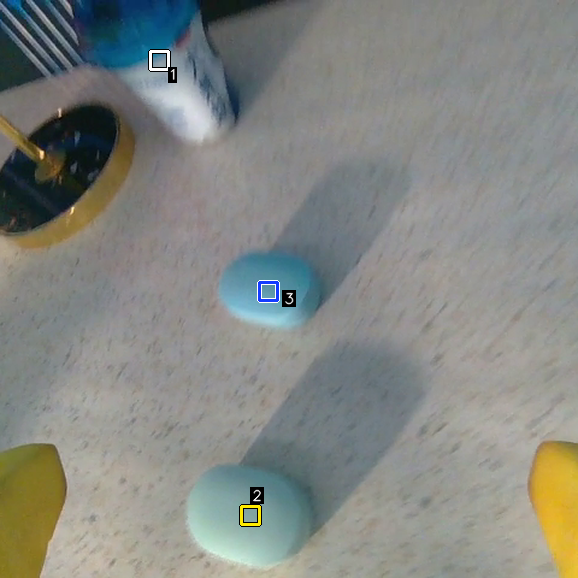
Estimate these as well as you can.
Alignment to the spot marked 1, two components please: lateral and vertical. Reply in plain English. 0.09 meters to the left and 0.07 meters up to line up with the spot marked 1.
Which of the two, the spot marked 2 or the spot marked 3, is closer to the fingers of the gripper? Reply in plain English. Looks like the spot marked 2.
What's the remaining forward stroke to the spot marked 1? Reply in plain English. 0.27 meters forward.
